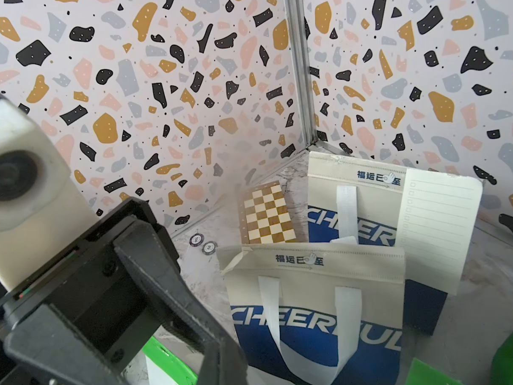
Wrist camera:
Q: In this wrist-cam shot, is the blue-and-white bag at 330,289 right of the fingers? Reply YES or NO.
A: YES
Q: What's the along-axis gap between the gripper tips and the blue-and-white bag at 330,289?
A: Approximately 17.4 cm
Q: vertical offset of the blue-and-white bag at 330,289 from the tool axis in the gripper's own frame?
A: 13.8 cm down
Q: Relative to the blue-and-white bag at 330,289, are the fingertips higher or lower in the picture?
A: Lower
